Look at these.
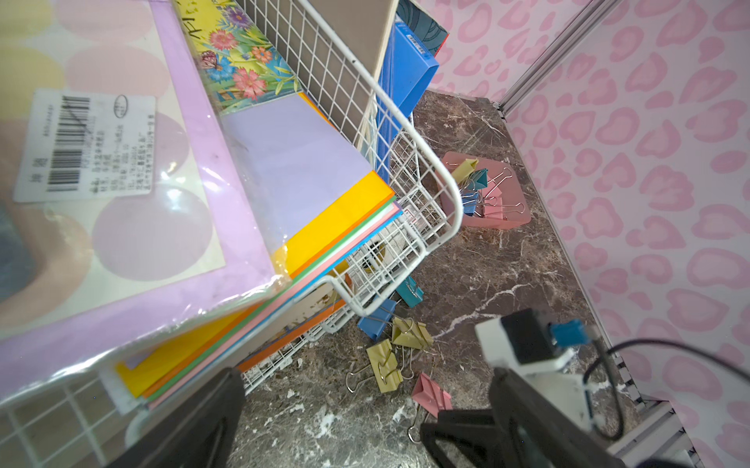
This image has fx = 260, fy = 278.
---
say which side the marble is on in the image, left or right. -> right
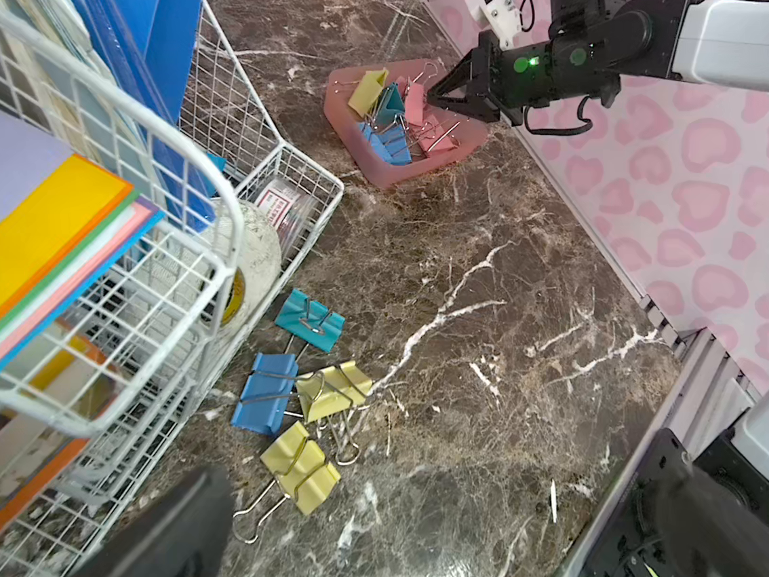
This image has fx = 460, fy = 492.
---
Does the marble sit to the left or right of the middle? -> right
